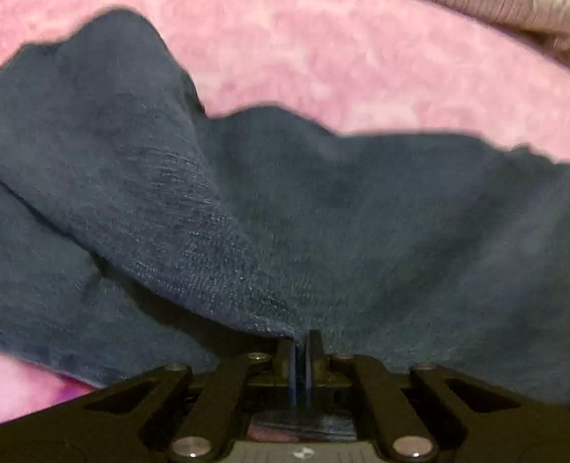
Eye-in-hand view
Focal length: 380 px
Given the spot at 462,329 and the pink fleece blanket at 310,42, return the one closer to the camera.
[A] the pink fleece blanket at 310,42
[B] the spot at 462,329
B
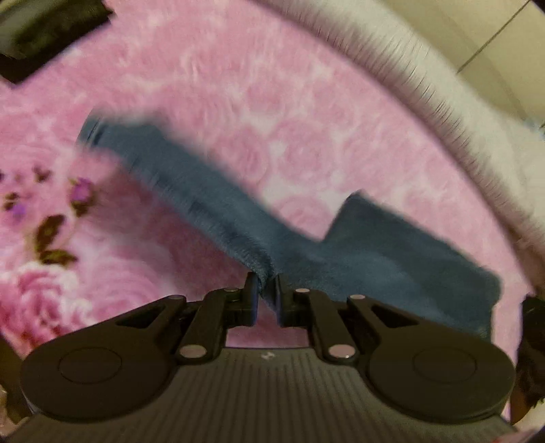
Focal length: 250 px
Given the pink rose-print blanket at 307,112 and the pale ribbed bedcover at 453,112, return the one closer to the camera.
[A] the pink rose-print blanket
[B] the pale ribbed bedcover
A
